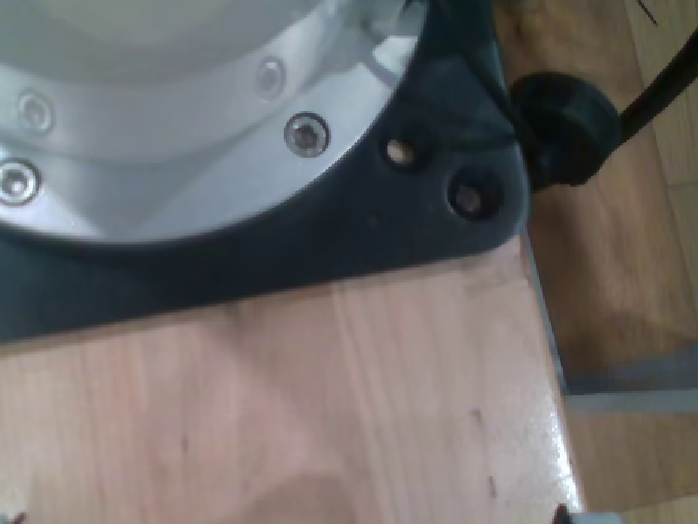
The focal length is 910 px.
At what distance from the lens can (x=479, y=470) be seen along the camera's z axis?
18.2cm

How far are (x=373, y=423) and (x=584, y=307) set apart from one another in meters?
0.928

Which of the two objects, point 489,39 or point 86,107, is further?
point 489,39

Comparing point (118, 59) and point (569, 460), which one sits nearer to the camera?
point (118, 59)

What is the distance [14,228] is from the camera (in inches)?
6.26

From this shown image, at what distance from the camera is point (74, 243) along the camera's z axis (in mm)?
159

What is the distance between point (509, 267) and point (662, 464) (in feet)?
3.017

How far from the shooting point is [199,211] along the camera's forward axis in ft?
0.533

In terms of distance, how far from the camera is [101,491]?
0.553ft

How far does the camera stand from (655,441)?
1.027m

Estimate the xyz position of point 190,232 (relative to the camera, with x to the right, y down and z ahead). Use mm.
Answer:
(-28, -5, 162)

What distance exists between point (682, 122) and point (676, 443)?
1.237 feet

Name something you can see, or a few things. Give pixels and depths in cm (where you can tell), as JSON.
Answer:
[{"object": "black base plate", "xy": [427, 210], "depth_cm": 18.1}, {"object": "black cable", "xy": [683, 57]}, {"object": "wooden counter", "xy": [322, 419], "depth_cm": 17.8}]

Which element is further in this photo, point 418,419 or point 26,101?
point 418,419

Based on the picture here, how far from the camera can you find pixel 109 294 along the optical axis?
160 millimetres

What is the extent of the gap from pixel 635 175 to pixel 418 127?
975 mm

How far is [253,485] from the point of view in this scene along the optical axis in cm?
17.4

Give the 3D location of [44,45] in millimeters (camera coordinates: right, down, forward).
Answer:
(-31, -22, 93)
